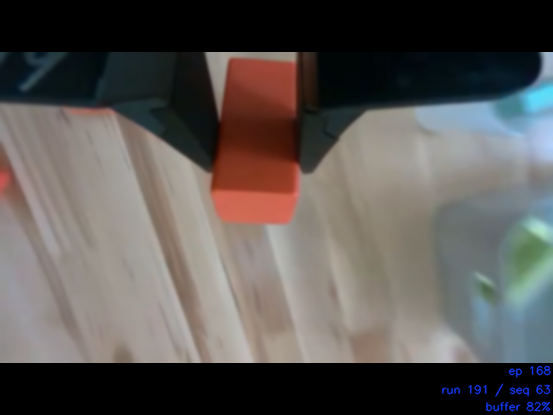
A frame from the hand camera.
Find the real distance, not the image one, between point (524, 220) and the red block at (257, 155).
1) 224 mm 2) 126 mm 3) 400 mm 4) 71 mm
1
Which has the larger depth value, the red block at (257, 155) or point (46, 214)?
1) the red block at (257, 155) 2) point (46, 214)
2
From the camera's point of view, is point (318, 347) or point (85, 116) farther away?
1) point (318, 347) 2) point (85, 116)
1
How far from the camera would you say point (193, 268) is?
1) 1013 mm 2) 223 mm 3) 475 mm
2
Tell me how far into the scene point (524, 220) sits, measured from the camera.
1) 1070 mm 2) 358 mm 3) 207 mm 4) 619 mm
3
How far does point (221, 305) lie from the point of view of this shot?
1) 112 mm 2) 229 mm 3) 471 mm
2
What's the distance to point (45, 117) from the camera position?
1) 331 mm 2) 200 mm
2
